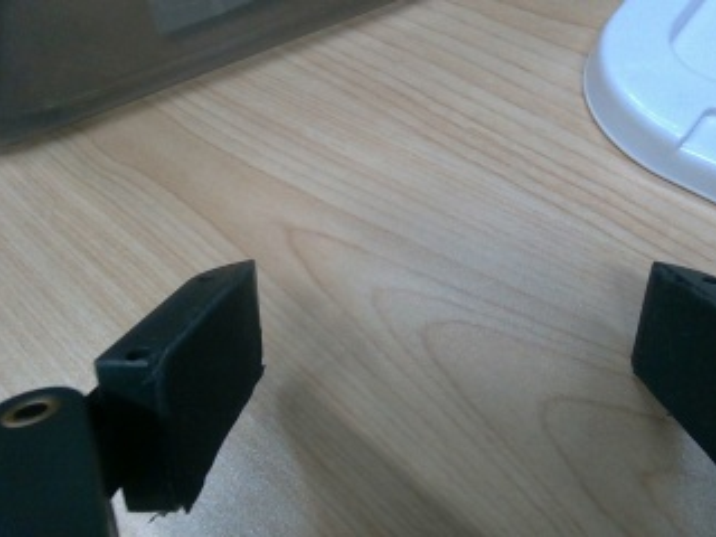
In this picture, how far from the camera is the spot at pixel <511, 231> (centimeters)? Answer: 11.8 cm
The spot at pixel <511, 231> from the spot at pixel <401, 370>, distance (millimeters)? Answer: 44 mm
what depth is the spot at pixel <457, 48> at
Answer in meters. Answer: 0.156 m
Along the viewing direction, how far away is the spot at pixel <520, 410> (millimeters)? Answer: 97 mm
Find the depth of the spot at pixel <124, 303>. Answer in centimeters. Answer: 13.0 cm
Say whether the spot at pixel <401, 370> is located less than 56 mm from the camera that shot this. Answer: Nope
